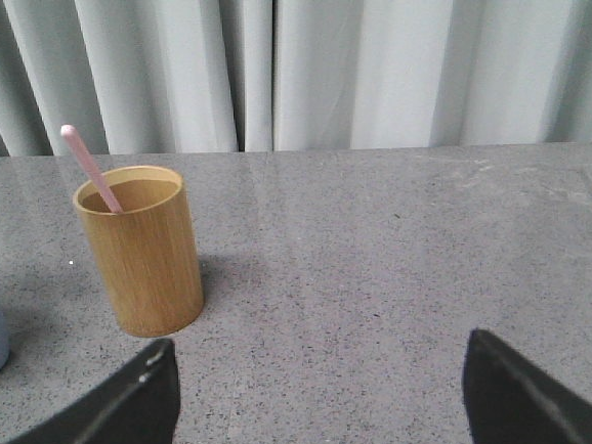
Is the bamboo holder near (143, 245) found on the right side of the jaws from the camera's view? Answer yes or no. No
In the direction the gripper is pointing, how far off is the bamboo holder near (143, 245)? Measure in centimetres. 26.1
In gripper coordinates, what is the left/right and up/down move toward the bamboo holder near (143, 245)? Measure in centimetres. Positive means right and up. (-13.9, -7.3)
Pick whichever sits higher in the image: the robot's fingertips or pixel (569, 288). Pixel (569, 288)
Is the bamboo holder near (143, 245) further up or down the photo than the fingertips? Up
